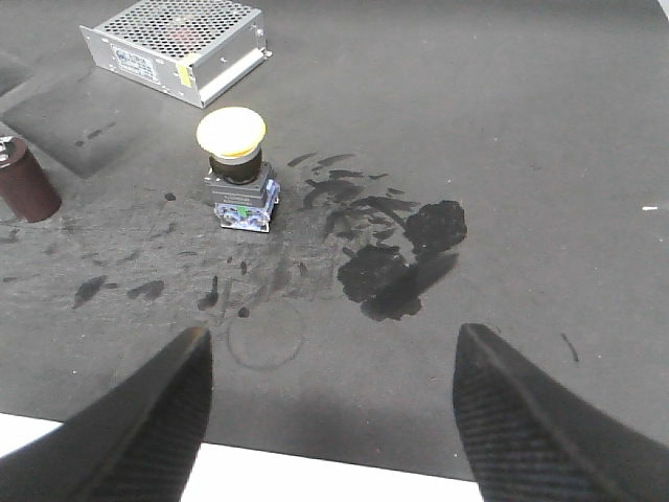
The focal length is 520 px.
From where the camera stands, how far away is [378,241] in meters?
0.335

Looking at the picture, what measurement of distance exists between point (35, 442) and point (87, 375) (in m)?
0.230

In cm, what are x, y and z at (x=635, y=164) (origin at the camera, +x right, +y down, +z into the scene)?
(21.5, -4.9, 37.4)

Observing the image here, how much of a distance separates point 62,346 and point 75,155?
166 mm

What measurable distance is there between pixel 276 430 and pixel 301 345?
0.047 meters

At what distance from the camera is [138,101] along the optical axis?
43.7cm

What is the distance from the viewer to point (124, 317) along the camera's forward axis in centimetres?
30.2

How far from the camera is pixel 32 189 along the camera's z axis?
1.100 feet

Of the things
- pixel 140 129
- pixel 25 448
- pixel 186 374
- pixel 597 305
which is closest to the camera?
pixel 25 448

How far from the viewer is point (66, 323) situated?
0.301 m

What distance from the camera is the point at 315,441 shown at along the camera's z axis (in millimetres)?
255

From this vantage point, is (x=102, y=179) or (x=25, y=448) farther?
(x=102, y=179)

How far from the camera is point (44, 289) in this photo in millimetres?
317

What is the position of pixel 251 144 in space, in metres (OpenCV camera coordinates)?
(-0.046, -0.050, 0.290)

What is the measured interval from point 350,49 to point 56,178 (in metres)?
0.273

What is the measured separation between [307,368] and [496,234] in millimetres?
150

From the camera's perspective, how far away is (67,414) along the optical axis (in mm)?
266

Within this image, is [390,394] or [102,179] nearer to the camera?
[390,394]

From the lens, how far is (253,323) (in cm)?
29.7

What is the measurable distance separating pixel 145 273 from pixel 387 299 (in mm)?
149

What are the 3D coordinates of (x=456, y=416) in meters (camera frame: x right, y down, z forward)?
(0.028, 0.042, 0.119)

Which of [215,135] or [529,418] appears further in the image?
[215,135]

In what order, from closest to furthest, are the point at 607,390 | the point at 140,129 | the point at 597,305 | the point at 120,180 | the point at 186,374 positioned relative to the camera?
the point at 186,374 < the point at 607,390 < the point at 597,305 < the point at 120,180 < the point at 140,129
